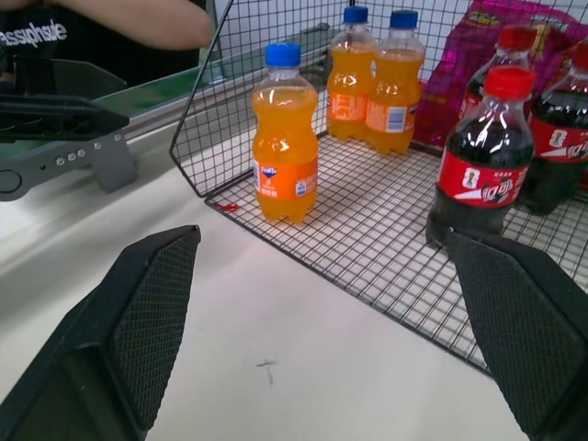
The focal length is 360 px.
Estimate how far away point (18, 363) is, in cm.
24.8
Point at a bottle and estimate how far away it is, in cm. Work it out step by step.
Position in the image: (284, 137)
Edge pixels: (283, 43), (286, 219)
Span in the image = √((286 - 283)² + (219 - 43)²) = 176 px
Physical span ≈ 15.5 cm
Depth = focal length × physical span / span in the image = 360 × 15.5 / 176 = 31.7 cm
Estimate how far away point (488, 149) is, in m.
0.254
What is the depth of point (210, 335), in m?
0.261
